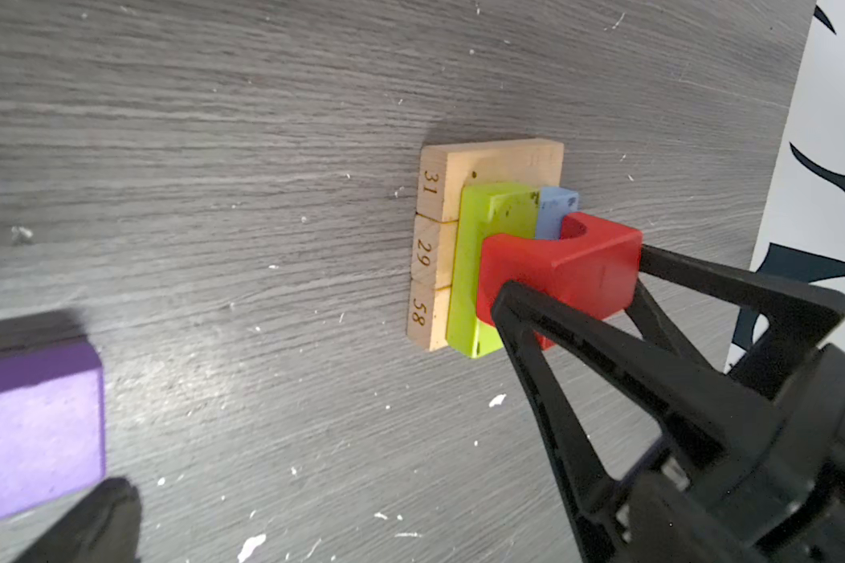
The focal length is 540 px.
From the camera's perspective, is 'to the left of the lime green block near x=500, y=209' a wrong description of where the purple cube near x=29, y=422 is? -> no
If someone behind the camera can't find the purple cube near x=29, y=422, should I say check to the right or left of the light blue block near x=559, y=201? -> left
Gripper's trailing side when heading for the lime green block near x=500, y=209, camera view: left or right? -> left
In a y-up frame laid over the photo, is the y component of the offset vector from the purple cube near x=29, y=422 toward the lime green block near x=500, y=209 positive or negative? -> positive
